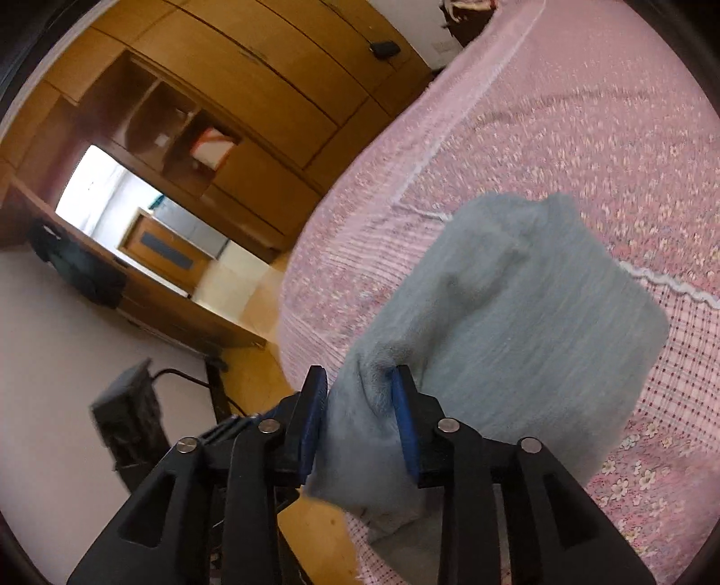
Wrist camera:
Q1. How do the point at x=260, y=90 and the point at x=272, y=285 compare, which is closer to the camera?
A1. the point at x=260, y=90

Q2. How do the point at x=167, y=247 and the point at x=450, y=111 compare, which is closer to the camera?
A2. the point at x=450, y=111

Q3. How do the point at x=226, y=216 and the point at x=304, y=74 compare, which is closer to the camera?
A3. the point at x=304, y=74

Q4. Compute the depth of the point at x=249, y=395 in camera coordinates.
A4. 5.0 ft

